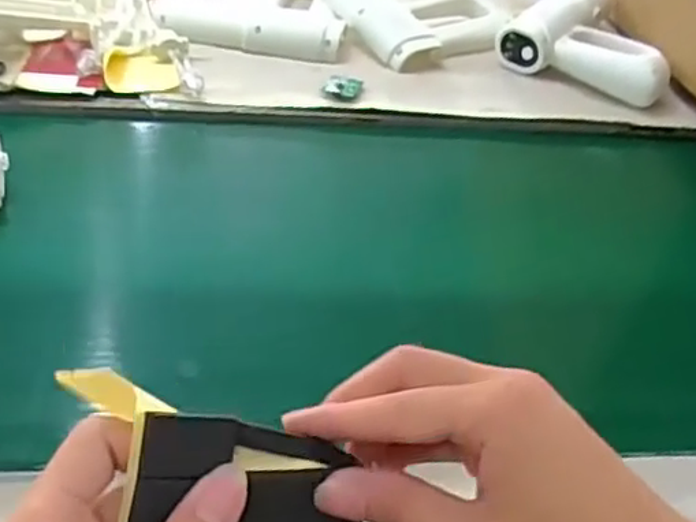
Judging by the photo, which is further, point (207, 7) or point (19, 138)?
point (207, 7)

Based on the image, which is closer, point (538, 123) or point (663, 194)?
point (538, 123)

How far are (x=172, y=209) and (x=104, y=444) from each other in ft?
1.802

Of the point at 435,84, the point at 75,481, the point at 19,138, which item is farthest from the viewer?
the point at 435,84

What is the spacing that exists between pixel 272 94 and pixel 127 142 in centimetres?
14.8

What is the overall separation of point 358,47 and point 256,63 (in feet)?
0.407

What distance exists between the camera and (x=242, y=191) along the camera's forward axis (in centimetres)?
81.6

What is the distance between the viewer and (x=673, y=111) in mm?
825

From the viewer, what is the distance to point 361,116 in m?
0.800

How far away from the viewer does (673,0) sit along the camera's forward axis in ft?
2.811

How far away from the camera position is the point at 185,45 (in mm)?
817

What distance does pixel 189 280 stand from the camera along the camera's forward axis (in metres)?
0.823

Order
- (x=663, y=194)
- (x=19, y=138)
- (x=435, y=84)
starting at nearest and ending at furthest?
(x=19, y=138), (x=435, y=84), (x=663, y=194)

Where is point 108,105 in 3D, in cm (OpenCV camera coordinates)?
(-23.0, -14.9, 76.8)

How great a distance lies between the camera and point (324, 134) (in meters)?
0.816

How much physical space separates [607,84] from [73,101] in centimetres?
54.1

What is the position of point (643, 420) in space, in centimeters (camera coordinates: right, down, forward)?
(38.2, 20.6, 105.0)

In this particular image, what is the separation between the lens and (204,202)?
0.810m

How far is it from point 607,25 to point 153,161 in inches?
23.37

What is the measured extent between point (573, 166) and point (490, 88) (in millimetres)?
137

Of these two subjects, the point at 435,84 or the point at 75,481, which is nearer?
the point at 75,481

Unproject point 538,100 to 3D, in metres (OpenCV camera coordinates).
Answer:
(0.197, -0.166, 0.829)

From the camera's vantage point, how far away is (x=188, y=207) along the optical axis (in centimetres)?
80.2
